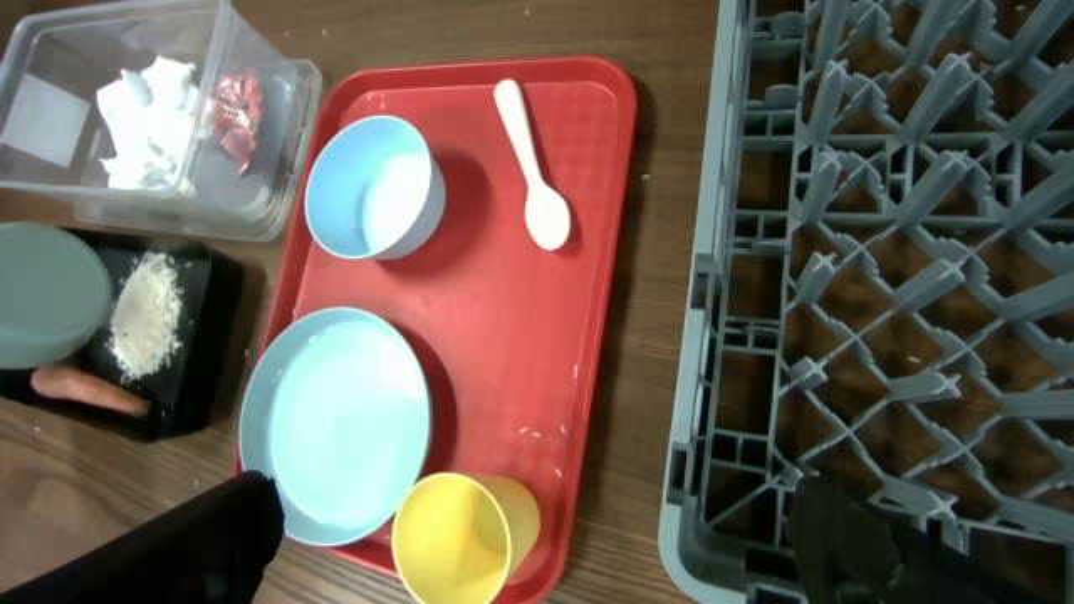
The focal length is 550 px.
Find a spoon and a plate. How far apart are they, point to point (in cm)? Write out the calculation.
Spoon: at (546, 203), depth ≈ 41.1 cm
Plate: at (333, 425), depth ≈ 44.4 cm
Difference across the image ≈ 24.6 cm
Depth difference = 44.4 - 41.1 = 3.3 cm
Distance = √(difference across the image² + depth difference²) = √(24.6² + 3.3²) = 24.8 cm
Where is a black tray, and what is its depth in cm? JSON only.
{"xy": [177, 388], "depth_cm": 46.6}
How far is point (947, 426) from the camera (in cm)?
29.7
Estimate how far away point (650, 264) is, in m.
0.385
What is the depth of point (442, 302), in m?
0.435
